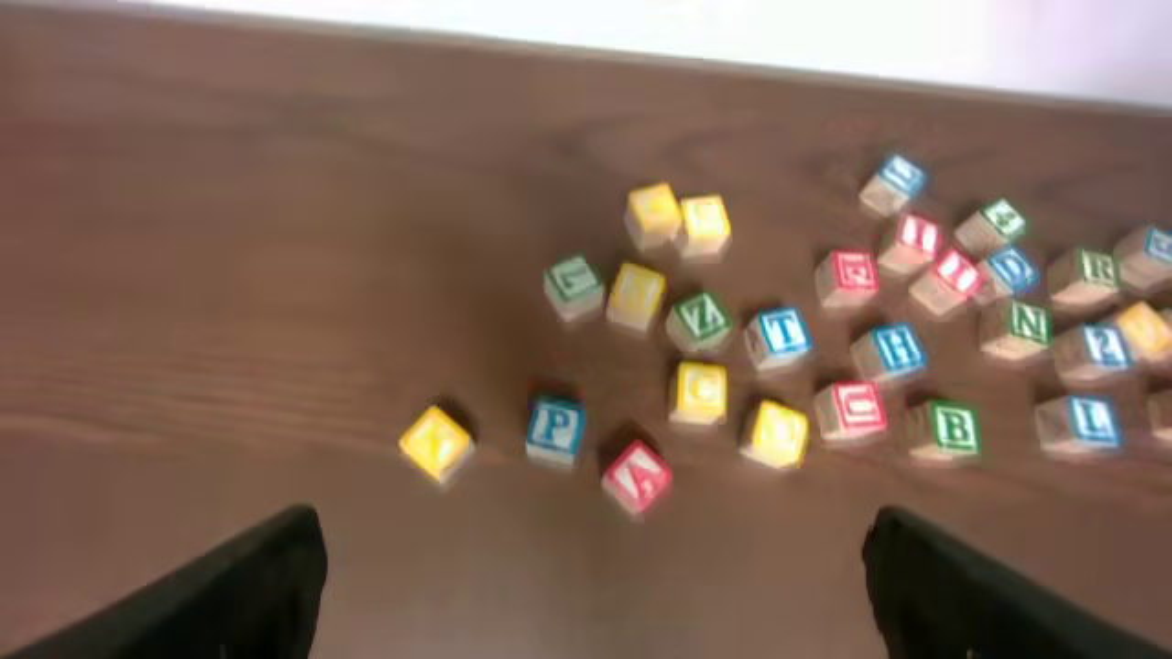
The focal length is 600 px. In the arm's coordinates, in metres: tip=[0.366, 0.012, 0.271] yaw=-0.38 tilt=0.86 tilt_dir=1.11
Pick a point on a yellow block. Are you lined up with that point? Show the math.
Yellow block: at (436, 442)
Spot straight below the gripper: (542, 570)
Gap right in the picture ≈ -0.064 m
Gap up in the picture ≈ 0.069 m
Picture right, in the arm's axes = (cos(yaw), sin(yaw)) = (cos(-0.38), sin(-0.38)) = (0.929, -0.371)
Picture up, in the arm's axes = (-sin(yaw), cos(yaw)) = (0.371, 0.929)
Move = gap right · picture right + gap up · picture up = -0.064 · (0.929, -0.371) + 0.069 · (0.371, 0.929) = (-0.034, 0.088) m
New position = tip + move = (0.366, 0.012) + (-0.034, 0.088) = (0.332, 0.100) m
Distance to move = √((-0.034)² + 0.088²) = 0.094 m
Lined up (within 0.02 m)? 0.094 ≥ 0.02, so no
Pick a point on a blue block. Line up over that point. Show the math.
Blue block: at (898, 341)
Spot straight below the gripper: (542, 570)
Gap right in the picture ≈ 0.227 m
Gap up in the picture ≈ 0.142 m
Picture right, in the arm's axes = (cos(yaw), sin(yaw)) = (cos(-0.38), sin(-0.38)) = (0.929, -0.371)
Picture up, in the arm's axes = (-sin(yaw), cos(yaw)) = (0.371, 0.929)
Move = gap right · picture right + gap up · picture up = 0.227 · (0.929, -0.371) + 0.142 · (0.371, 0.929) = (0.264, 0.048) m
New position = tip + move = (0.366, 0.012) + (0.264, 0.048) = (0.630, 0.060) m
Distance to move = √(0.264² + 0.048²) = 0.268 m
Already lined up (within 0.02 m)? 0.268 ≥ 0.02, so no
